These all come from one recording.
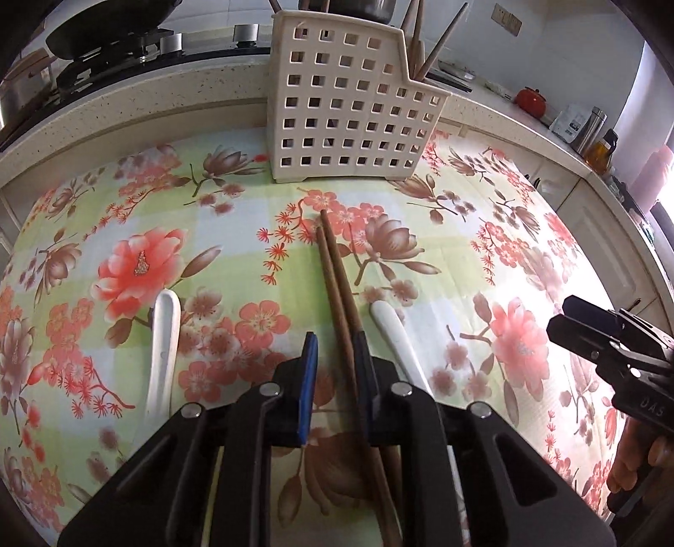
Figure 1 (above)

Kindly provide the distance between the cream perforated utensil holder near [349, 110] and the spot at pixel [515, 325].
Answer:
21.4 centimeters
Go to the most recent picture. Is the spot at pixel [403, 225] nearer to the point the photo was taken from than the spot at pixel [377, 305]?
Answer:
no
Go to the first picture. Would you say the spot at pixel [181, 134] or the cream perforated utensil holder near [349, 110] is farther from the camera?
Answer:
the spot at pixel [181, 134]
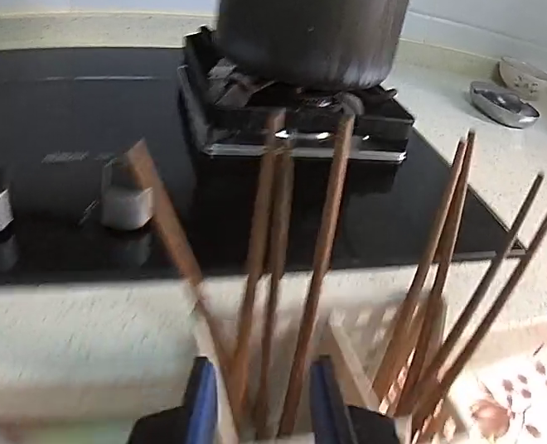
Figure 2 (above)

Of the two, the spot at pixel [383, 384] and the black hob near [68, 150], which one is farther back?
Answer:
the black hob near [68, 150]
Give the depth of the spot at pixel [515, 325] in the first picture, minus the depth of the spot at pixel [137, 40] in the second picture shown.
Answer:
-52.0 centimeters
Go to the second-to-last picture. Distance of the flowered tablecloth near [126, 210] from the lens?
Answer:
16.9 centimeters
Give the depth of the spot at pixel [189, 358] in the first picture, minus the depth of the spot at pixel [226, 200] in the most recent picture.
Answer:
-28.4 centimeters
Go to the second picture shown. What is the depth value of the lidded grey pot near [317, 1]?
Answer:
39.8 centimeters
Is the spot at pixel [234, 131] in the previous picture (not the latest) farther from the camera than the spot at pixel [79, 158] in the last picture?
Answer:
no
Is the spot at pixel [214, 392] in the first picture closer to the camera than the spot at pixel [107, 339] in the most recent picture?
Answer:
yes
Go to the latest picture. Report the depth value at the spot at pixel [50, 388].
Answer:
25.0 centimeters
